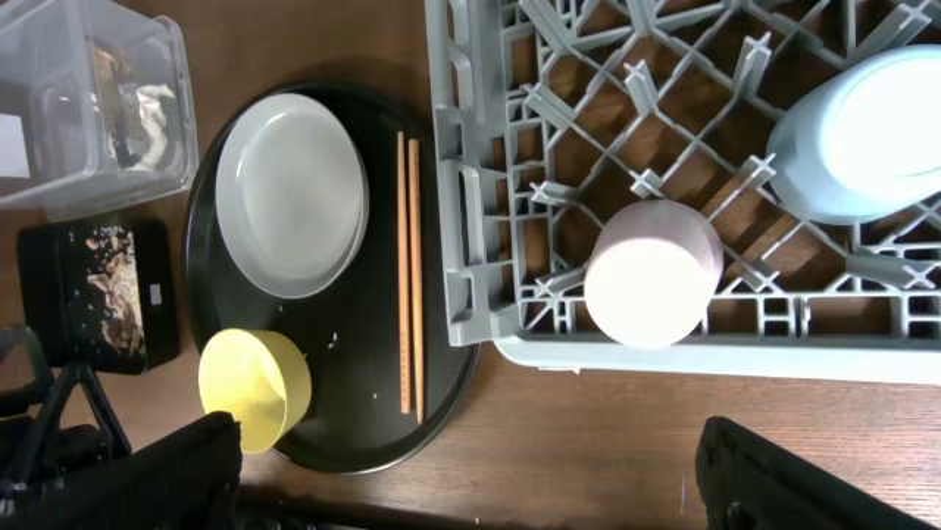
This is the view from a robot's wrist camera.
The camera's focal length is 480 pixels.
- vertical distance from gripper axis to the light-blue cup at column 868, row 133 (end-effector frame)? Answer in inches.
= 1.6 up
